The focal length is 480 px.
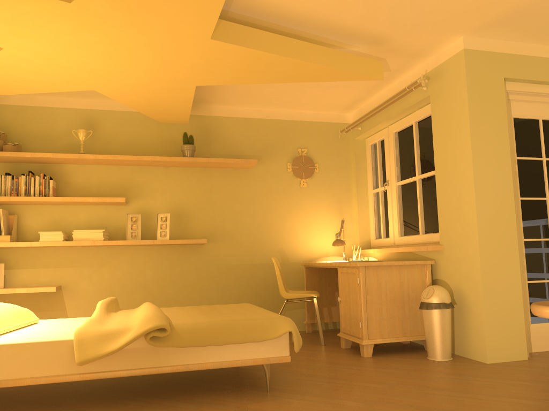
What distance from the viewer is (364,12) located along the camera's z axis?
10.5 feet

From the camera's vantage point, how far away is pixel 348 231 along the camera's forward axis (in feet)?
17.4

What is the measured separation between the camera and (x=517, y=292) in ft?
11.3

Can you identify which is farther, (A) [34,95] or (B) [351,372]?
(A) [34,95]

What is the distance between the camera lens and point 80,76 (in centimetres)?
353

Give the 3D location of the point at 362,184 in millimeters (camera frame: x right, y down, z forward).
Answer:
(990, -239, 5369)

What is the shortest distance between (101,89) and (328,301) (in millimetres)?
2992

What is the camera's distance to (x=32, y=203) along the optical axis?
14.3 ft

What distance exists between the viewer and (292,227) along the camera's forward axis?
515cm

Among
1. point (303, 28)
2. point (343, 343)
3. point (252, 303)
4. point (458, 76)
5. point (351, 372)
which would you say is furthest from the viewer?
point (252, 303)

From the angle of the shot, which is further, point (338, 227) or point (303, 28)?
point (338, 227)

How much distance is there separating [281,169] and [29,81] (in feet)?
8.38

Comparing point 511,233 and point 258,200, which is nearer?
point 511,233

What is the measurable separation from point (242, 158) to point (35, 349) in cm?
307

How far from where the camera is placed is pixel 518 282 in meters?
3.46

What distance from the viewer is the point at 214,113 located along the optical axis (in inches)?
199

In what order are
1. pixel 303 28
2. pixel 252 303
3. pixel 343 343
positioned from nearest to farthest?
pixel 303 28 < pixel 343 343 < pixel 252 303

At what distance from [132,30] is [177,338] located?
71.7 inches

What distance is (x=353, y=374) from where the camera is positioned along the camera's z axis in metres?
3.12

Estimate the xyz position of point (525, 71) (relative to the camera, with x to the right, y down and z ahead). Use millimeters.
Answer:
(1954, -1045, 3699)

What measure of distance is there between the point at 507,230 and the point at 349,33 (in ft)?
6.08

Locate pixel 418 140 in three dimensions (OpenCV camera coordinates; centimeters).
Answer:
(134, -61, 443)

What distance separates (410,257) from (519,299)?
1.01m
